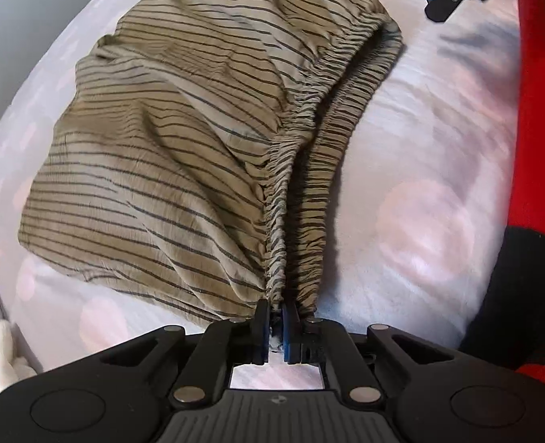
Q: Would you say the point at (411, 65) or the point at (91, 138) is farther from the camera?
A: The point at (91, 138).
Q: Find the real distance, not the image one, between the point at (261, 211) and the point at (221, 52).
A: 150 mm.
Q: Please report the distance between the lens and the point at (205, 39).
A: 237 mm.
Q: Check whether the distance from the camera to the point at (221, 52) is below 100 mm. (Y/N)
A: N.
